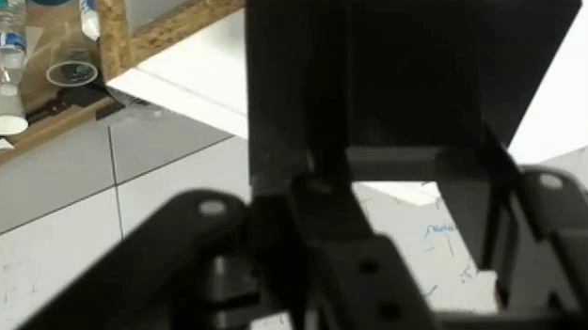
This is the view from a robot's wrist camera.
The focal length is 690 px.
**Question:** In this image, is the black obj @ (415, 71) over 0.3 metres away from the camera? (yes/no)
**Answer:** no

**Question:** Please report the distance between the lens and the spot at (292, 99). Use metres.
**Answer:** 0.156 metres

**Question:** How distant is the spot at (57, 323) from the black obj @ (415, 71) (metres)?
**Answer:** 0.092 metres

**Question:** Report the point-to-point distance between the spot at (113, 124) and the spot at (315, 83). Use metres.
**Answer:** 1.719 metres

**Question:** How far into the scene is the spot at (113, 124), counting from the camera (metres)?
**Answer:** 1.801 metres

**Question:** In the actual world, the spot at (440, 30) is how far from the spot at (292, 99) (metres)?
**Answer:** 0.036 metres

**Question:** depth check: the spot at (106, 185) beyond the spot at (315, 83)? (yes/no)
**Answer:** yes

